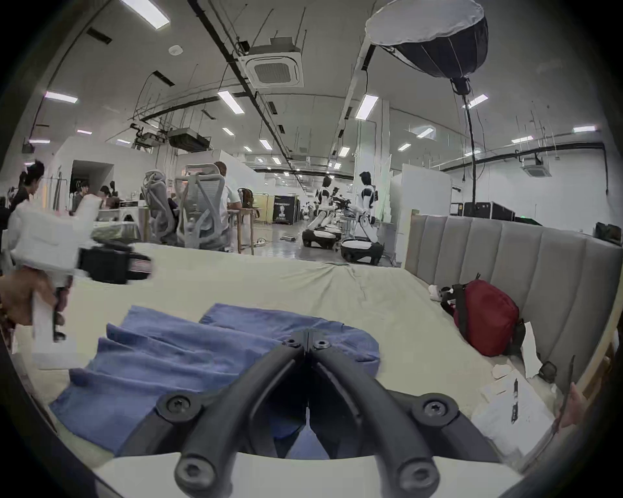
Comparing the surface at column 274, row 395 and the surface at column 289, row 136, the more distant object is the surface at column 289, row 136.
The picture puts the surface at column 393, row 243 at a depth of 3.11 m.
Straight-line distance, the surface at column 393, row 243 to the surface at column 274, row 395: 3.39 m.
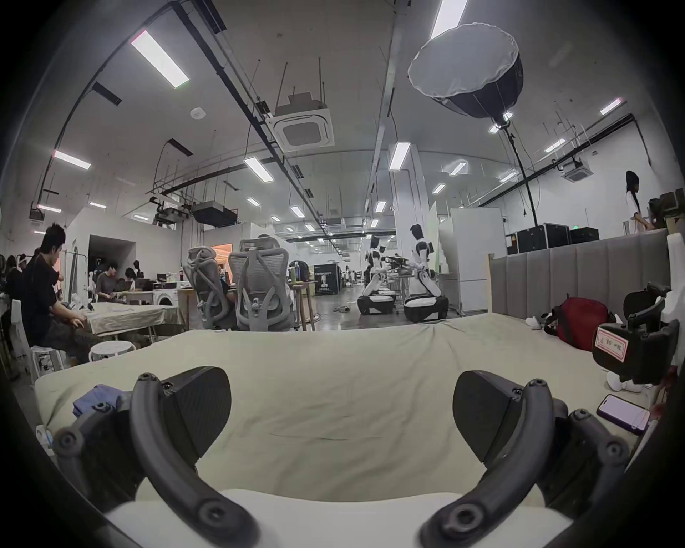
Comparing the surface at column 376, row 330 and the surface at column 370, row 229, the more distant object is the surface at column 370, row 229.
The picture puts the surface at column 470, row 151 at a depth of 5.39 m.
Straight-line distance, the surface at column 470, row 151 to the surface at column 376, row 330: 7.66 m.
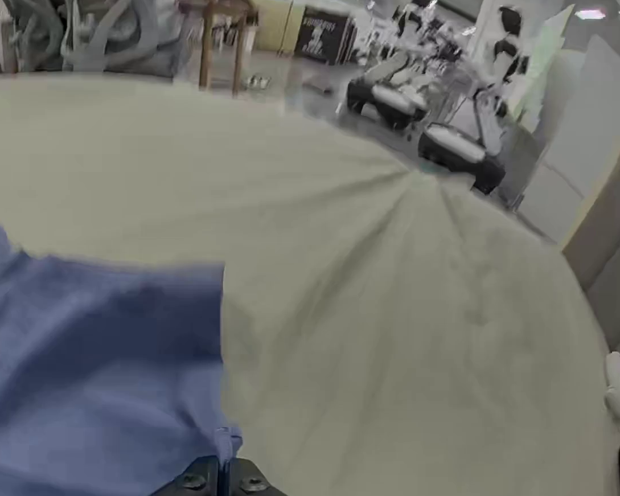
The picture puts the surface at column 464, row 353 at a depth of 0.26 m.
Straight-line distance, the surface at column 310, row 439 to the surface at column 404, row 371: 0.09 m.
